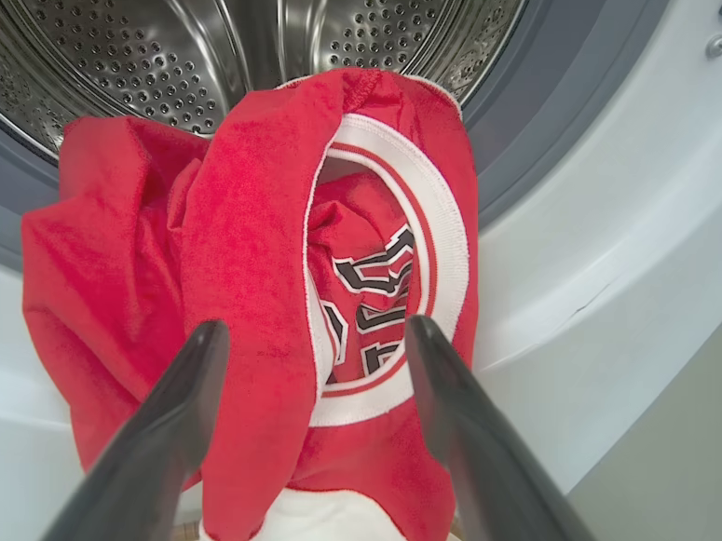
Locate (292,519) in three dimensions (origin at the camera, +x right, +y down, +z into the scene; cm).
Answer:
(-3.4, 12.4, 22.8)

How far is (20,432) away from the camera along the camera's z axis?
220 mm

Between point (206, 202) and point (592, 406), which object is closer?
point (206, 202)

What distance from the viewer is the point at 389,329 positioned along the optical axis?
0.21m

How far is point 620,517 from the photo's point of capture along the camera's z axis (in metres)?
0.47

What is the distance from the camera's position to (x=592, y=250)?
227mm

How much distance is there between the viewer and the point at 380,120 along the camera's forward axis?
0.18 metres

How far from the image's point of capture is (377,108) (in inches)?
7.05

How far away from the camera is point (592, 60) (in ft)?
0.57

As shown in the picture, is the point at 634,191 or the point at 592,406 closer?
the point at 634,191

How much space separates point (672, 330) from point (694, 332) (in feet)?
0.06

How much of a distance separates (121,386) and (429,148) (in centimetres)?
16.2

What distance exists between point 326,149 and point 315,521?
0.596ft

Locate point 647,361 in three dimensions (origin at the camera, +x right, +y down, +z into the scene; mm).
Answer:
(166, 53, 274)

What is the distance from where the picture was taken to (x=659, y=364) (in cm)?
27.9

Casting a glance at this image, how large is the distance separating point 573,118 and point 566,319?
106 mm

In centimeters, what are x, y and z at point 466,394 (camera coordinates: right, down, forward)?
(1.8, 2.1, 7.9)

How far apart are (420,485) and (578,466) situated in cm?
18.9

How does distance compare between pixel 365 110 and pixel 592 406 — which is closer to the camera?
pixel 365 110

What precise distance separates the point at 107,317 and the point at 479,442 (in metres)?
0.16

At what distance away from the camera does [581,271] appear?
23.3 centimetres
